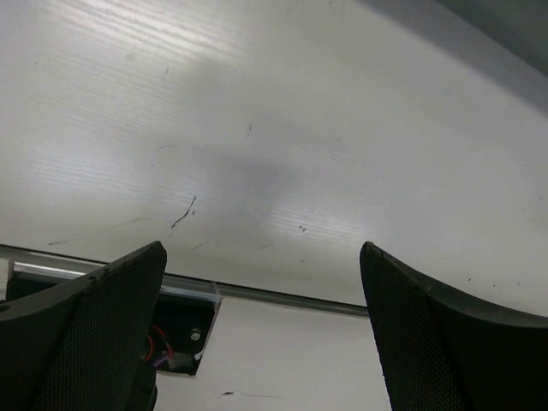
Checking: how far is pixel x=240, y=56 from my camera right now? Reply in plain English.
The range from the camera to pixel x=240, y=56 is 0.284 m.
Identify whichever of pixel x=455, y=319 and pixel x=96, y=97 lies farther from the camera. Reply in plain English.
Between pixel x=455, y=319 and pixel x=96, y=97, the more distant from the lens is pixel x=96, y=97.
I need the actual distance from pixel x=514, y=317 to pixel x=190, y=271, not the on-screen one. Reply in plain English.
The real-world distance between pixel x=514, y=317 and pixel x=190, y=271 is approximately 0.321 m.
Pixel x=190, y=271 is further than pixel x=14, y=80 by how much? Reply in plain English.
Subtracting the depth of pixel x=14, y=80 from that of pixel x=190, y=271 gives 0.095 m.
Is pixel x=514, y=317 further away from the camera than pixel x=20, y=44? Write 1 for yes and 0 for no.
0
